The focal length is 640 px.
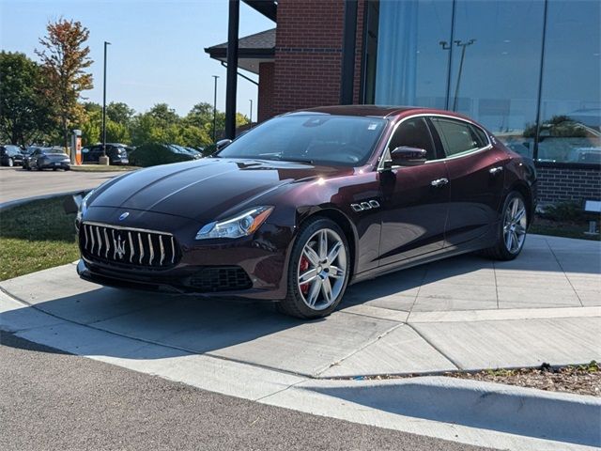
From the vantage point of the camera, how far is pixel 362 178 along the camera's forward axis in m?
5.05

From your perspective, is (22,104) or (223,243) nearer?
(223,243)

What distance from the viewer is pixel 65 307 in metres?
5.17

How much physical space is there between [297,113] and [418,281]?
6.68 ft

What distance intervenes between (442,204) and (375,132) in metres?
0.94

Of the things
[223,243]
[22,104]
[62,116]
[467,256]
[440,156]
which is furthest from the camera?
[22,104]

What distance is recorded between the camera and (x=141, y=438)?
10.1 ft

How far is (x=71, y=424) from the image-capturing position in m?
3.21

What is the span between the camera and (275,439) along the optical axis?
10.2ft

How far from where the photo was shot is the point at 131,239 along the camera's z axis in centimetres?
447

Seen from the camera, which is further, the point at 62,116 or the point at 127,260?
the point at 62,116

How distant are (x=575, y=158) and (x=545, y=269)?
588 cm

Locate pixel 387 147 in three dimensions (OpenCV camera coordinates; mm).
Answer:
(735, -664, 5426)

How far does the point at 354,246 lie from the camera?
16.2 feet

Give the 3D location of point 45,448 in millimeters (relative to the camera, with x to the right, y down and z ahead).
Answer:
(-1184, 1036, 2977)

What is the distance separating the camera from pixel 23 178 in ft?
80.5

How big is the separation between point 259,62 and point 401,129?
47.1ft

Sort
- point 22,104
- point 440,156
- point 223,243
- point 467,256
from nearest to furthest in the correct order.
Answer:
point 223,243 → point 440,156 → point 467,256 → point 22,104

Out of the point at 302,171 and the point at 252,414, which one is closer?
the point at 252,414

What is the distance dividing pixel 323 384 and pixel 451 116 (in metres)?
3.70

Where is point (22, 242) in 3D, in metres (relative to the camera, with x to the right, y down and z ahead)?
(-3.34, 0.21, 7.68)

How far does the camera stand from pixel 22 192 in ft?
53.4

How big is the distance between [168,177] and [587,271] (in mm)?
4396
